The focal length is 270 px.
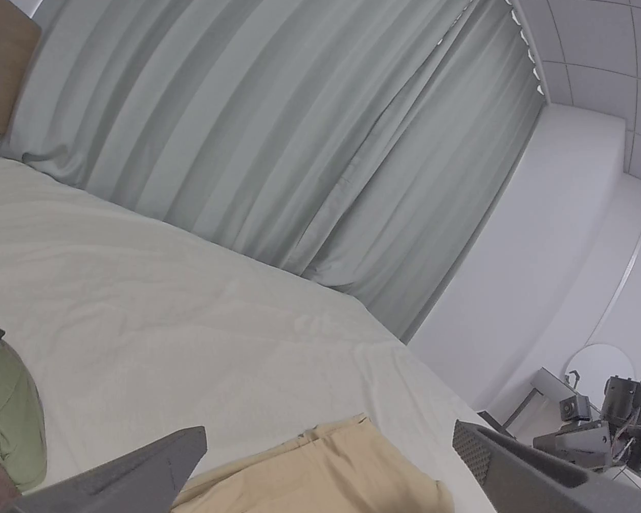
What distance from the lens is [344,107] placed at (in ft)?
3.925

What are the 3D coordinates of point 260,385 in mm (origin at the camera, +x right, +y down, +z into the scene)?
(-113, 233, 444)

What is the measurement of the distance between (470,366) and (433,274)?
31.57 inches

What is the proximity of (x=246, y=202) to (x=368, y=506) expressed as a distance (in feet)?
3.762

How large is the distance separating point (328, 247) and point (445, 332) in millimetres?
1280

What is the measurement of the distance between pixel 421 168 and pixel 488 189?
826 mm

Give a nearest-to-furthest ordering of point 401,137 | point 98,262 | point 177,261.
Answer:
point 98,262
point 177,261
point 401,137

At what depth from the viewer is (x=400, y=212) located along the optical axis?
5.200ft

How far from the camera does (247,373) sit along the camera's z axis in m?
0.456

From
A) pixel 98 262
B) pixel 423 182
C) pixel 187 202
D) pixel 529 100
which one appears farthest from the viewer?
pixel 529 100

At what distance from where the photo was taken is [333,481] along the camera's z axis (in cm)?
29.5

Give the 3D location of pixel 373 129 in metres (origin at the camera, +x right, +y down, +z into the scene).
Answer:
(0.264, -0.650, 1.292)

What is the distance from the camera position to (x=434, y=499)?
316 mm

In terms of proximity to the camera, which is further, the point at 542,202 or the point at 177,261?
the point at 542,202

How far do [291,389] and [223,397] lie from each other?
157mm

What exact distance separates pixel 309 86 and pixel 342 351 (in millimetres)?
1085

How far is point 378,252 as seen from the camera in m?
1.621

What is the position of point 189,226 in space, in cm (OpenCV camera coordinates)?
(-56.3, -14.0, 108.3)

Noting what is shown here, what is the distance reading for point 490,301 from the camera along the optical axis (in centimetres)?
185.7

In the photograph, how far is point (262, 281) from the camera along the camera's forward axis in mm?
1019

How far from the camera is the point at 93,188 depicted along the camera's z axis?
830mm

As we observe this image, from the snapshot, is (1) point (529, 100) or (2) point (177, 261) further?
(1) point (529, 100)

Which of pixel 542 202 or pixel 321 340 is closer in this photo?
pixel 321 340
